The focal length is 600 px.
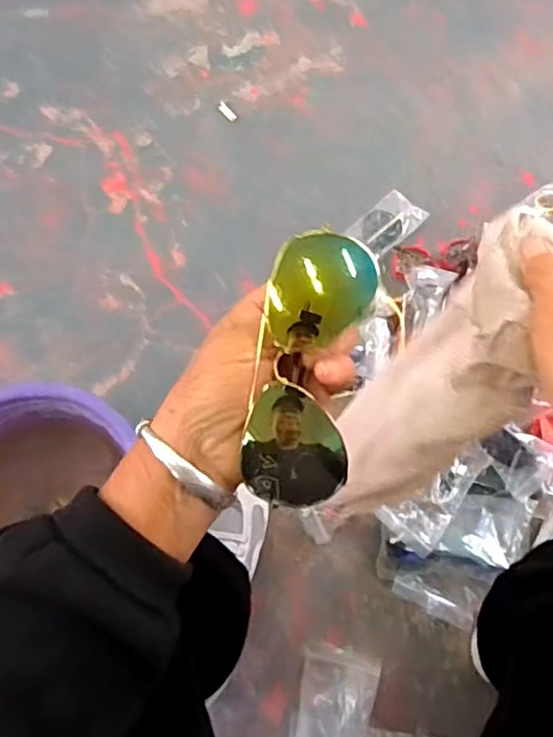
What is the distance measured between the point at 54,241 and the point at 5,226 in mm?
82

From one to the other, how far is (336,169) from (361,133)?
7.7 centimetres

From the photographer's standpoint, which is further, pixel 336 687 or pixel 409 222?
pixel 409 222

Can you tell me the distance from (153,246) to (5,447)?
0.328 metres

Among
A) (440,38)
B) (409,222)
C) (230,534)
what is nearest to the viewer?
(230,534)

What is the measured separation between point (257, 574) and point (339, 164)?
595mm

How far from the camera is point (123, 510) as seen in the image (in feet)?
0.989

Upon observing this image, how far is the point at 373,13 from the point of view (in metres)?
0.961

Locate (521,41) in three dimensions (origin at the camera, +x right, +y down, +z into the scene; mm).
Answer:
(416, -556, 922)

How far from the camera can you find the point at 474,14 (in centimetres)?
95.0

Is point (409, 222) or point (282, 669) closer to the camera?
point (282, 669)

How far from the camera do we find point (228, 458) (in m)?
0.297

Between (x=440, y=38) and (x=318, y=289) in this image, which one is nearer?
(x=318, y=289)

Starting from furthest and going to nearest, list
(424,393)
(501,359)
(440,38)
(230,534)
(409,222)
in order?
(440,38)
(409,222)
(230,534)
(424,393)
(501,359)

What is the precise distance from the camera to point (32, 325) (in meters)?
0.850

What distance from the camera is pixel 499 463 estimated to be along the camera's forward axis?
740 millimetres

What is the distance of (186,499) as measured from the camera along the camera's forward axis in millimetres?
300

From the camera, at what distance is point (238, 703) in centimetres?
74.0

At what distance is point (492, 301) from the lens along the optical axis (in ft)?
1.039

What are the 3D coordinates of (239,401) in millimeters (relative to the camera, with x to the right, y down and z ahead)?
(-16, 14, 288)

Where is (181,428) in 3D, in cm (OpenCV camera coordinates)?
(-4.4, 2.6, 29.5)

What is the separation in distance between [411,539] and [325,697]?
0.191 m

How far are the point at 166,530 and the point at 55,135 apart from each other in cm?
86.0
